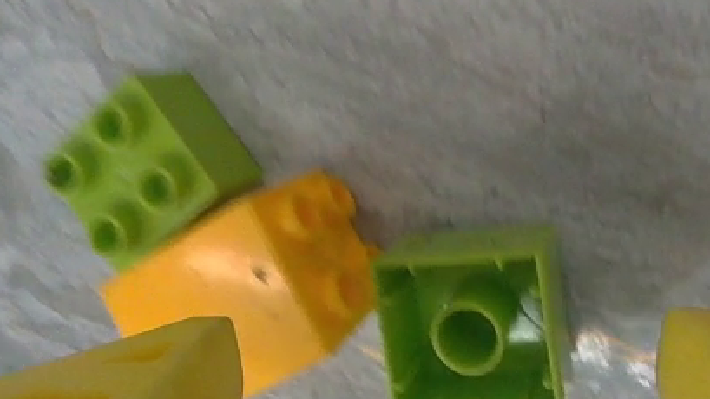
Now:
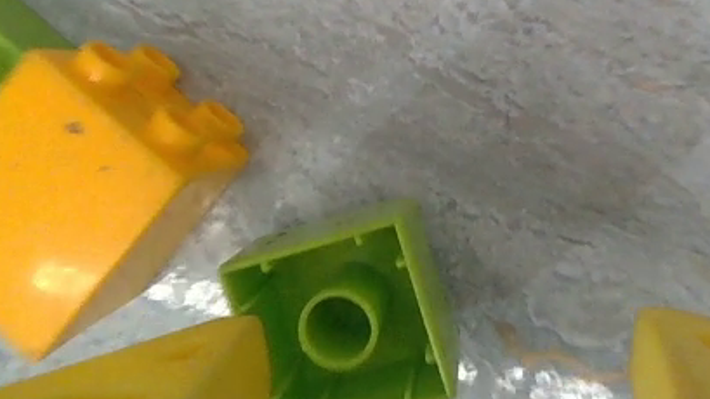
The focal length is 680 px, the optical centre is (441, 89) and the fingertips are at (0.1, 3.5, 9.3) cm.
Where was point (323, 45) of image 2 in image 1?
[372, 50]
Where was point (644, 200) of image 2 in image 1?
[681, 185]
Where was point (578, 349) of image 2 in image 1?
[620, 329]
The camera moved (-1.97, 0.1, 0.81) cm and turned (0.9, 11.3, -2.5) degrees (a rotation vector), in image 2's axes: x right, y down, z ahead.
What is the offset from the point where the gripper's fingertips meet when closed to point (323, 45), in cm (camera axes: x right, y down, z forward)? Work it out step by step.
In image 1: (372, 50)
Lens distortion: small
Corrected for the turn = (372, 50) rotated by (-0.9, -11.3, 2.5) degrees = (234, 53)
Shift in x = 234 - 323 = -89 px
Pixels from centre = 234 - 441 = -207 px
Depth = (focal length * move right - pixels from centre * move ahead) / shift = (680 * (-1.97) - (-207) * 0.81) / (-89) = (-1339.6 - (-167.67)) / (-89) = -1171.93 / (-89) = 13.2 cm
Right of the camera = (x - centre x) * depth / focal length = (323 - 441) * 13.2 / 680 = -2.3 cm
Down from the camera = (y - centre y) * depth / focal length = (45 - 89) * 13.2 / 680 = -0.9 cm
Offset = (right, down, depth) - fingertips = (-2.3, -0.9, 13.2) - (0.1, 3.5, 9.3) = (-2.4, -4.4, 3.9) cm
Between the fingers? no
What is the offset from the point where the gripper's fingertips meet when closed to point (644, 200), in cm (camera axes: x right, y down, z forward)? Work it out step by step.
In image 1: (681, 185)
Lens distortion: small
Corrected for the turn = (681, 185) rotated by (-0.9, -11.3, 2.5) degrees = (534, 198)
Shift in x = 534 - 644 = -110 px
Pixels from centre = 534 - 441 = 93 px
Depth = (focal length * move right - pixels from centre * move ahead) / shift = (680 * (-1.97) - 93 * 0.81) / (-110) = (-1339.6 - 75.33) / (-110) = -1414.93 / (-110) = 12.9 cm
Right of the camera = (x - centre x) * depth / focal length = (644 - 441) * 12.9 / 680 = 3.9 cm
Down from the camera = (y - centre y) * depth / focal length = (200 - 89) * 12.9 / 680 = 2.1 cm
Offset = (right, down, depth) - fingertips = (3.9, 2.1, 12.9) - (0.1, 3.5, 9.3) = (3.8, -1.4, 3.6) cm
Between the fingers? no
